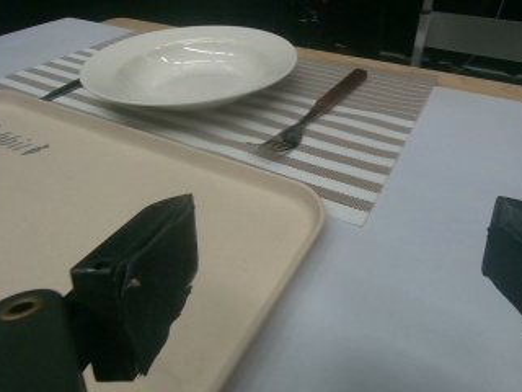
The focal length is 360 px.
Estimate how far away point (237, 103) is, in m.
0.359
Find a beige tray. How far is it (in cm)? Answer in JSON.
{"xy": [49, 203], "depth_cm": 24.3}
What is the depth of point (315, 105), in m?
0.343
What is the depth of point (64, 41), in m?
0.506
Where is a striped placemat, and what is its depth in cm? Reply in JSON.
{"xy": [367, 147], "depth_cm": 30.0}
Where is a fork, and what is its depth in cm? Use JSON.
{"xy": [312, 113], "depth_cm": 33.6}
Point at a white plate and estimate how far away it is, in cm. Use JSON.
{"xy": [188, 64], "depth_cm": 41.4}
